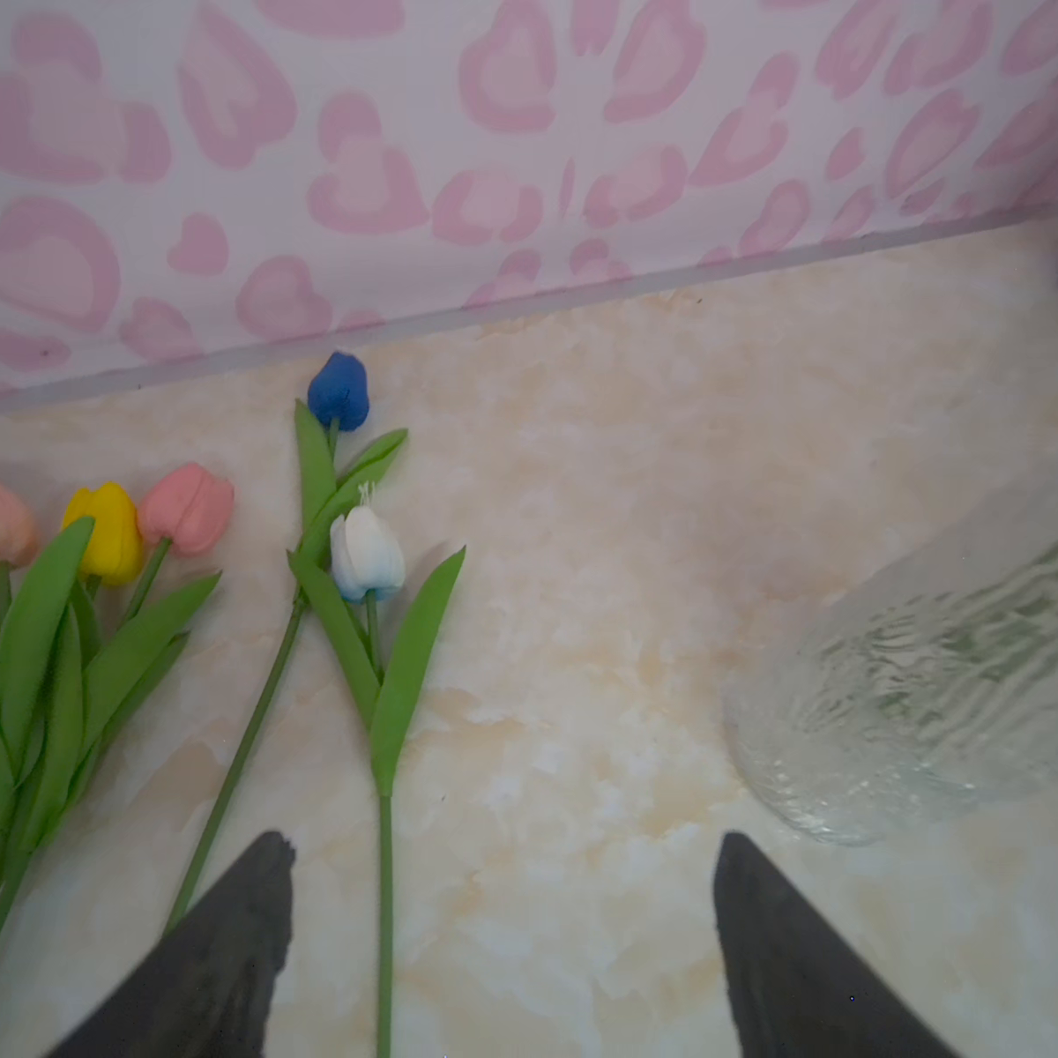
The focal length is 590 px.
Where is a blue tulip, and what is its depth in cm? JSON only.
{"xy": [339, 391], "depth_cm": 32.3}
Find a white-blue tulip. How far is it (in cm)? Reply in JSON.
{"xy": [368, 555], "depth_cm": 27.2}
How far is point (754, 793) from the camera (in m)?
0.27
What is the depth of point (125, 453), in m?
0.33
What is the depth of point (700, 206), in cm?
43.2
